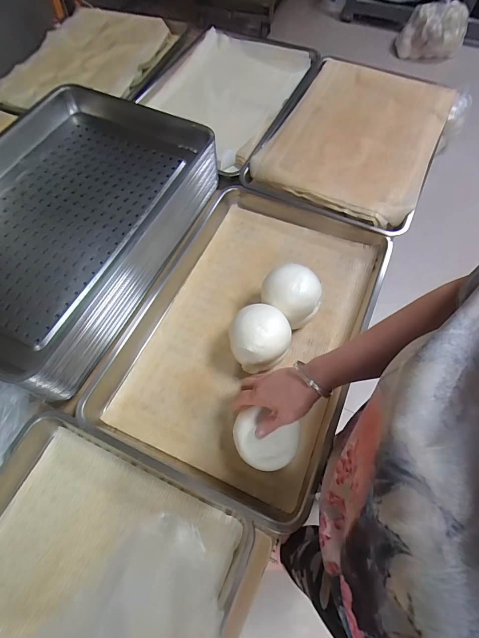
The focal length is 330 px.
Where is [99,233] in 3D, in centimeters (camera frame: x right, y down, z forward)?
(-26.4, -16.2, 62.1)

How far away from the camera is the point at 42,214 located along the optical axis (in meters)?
0.633

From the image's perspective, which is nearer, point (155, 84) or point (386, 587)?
point (386, 587)

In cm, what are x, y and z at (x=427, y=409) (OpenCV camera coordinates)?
(11.8, 5.7, 20.6)

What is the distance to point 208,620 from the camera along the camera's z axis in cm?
29.5

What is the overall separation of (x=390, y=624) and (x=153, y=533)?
31.3 centimetres

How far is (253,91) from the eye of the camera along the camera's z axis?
3.380ft

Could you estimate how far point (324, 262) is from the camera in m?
0.720

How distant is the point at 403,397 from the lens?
21.4cm

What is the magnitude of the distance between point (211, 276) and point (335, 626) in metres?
0.624

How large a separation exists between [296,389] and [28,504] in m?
0.463

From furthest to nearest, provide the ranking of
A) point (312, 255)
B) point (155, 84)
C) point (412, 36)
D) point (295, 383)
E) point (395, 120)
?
point (412, 36) → point (155, 84) → point (395, 120) → point (312, 255) → point (295, 383)

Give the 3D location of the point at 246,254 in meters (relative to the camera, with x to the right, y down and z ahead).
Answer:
(0.015, -0.142, 0.724)

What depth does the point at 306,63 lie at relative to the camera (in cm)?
95.9

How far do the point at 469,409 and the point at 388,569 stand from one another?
3.97 inches

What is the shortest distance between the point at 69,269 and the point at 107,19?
925mm

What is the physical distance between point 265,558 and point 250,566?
0.023 metres

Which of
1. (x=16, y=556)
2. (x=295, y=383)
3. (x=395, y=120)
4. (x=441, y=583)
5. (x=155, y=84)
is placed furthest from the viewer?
(x=155, y=84)

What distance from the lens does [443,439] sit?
7.75 inches

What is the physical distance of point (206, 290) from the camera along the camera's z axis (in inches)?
26.72

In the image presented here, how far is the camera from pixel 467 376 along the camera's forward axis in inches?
8.12

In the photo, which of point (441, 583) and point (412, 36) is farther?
point (412, 36)

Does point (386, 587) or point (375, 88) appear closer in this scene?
point (386, 587)
